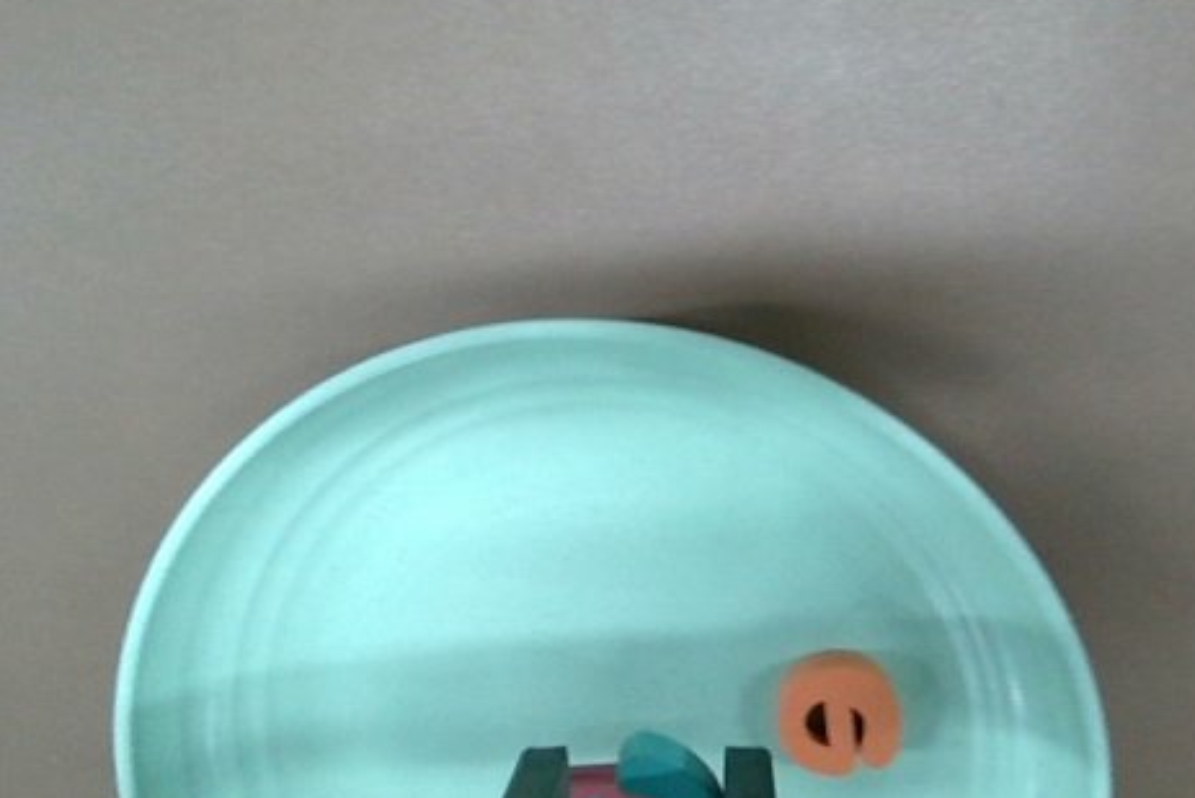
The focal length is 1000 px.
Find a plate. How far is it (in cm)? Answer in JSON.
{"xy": [579, 533], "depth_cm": 20.7}
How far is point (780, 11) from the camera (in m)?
0.185
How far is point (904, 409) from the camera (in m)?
0.201
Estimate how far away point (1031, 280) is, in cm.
19.3
